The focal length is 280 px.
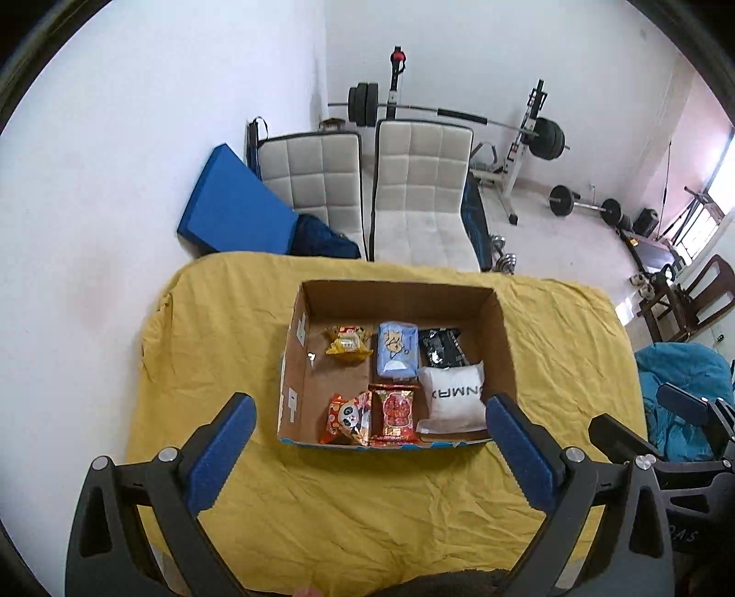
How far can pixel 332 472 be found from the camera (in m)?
0.384

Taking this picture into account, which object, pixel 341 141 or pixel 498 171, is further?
pixel 498 171

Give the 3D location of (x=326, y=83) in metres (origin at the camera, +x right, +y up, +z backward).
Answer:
(-0.311, 1.682, -1.562)

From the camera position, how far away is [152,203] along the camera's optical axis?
1.444 ft

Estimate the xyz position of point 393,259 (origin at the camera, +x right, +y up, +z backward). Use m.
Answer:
(0.091, 0.194, -1.033)

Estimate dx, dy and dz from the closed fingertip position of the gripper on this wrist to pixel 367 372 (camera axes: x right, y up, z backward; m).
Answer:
(-0.002, -0.070, -0.347)

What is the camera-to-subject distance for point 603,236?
1962 millimetres

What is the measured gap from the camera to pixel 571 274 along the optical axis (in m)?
1.640

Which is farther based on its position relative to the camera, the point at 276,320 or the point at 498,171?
the point at 498,171

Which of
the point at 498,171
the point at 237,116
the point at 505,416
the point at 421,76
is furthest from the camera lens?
the point at 498,171

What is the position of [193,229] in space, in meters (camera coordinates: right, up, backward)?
(-0.417, 0.194, -0.555)

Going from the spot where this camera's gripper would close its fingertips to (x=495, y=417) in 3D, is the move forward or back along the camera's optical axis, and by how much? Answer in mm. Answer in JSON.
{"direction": "back", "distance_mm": 29}

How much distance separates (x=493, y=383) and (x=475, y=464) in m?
0.143

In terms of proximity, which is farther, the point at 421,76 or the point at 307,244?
the point at 421,76

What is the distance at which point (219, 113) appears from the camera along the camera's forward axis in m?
0.581

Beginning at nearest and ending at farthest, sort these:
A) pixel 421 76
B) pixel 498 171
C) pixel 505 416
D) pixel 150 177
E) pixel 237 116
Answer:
pixel 505 416
pixel 150 177
pixel 237 116
pixel 421 76
pixel 498 171

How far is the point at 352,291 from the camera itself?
467 mm

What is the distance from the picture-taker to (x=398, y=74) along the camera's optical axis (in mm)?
1311

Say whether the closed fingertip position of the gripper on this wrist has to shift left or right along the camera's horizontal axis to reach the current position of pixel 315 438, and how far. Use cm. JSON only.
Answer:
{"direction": "left", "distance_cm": 8.5}

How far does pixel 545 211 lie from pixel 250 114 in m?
2.357

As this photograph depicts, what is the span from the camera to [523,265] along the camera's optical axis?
1.645m

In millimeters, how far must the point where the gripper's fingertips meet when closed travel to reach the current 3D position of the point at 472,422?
340

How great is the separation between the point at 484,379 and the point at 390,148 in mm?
922

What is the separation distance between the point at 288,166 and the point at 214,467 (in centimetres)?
100.9

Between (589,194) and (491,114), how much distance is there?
141.7 cm

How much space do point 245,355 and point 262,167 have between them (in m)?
0.715

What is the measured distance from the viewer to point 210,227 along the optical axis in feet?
1.993
